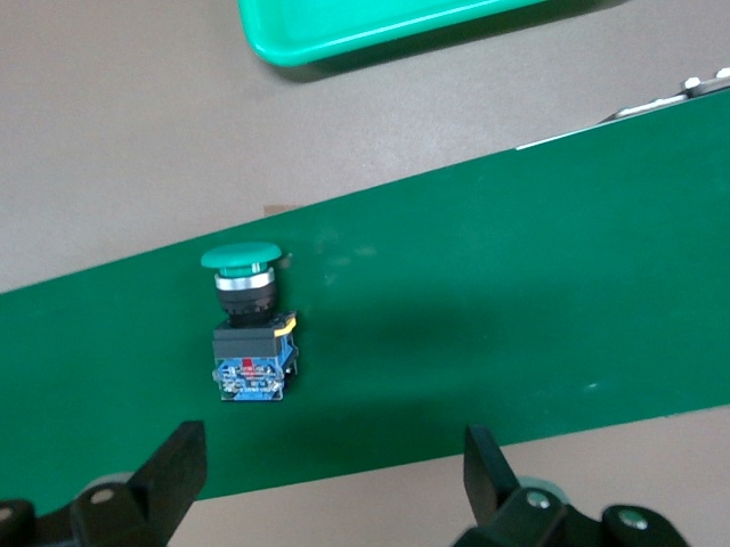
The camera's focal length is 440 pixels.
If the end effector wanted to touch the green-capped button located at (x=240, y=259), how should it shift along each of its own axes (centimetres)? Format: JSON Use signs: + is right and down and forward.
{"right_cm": -5.1, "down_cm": -6.1, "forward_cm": 6.1}
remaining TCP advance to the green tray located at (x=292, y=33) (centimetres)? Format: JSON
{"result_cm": 15.0}
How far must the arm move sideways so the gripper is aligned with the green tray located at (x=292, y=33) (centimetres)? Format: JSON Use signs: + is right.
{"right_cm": -3.7}
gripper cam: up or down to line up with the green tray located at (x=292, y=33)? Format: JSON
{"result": "up"}
